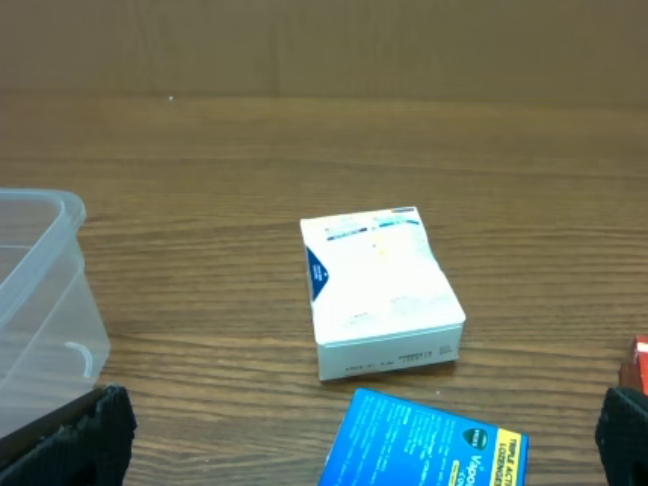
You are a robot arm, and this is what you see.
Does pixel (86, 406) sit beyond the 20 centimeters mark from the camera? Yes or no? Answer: No.
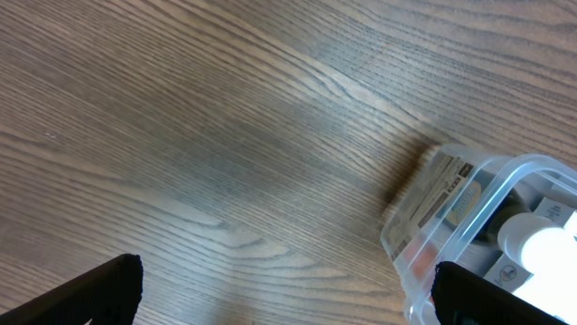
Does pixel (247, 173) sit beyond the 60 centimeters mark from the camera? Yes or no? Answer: No.
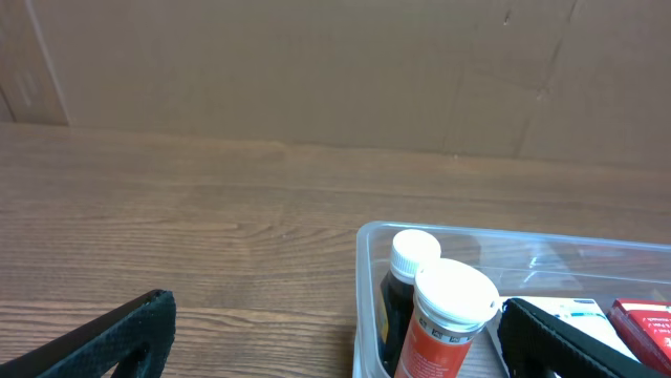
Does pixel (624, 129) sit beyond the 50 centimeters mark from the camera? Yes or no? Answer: Yes.
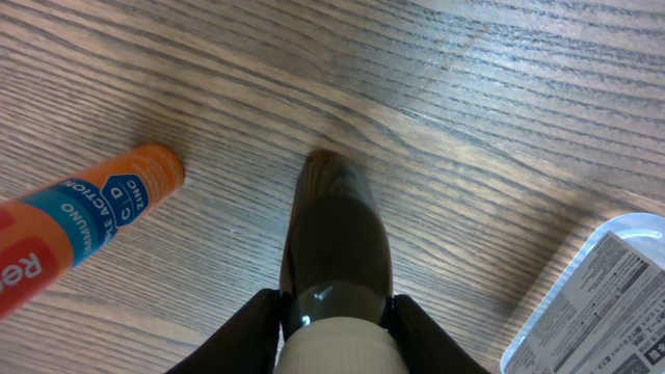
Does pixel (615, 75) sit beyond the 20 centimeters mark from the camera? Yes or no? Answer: No.
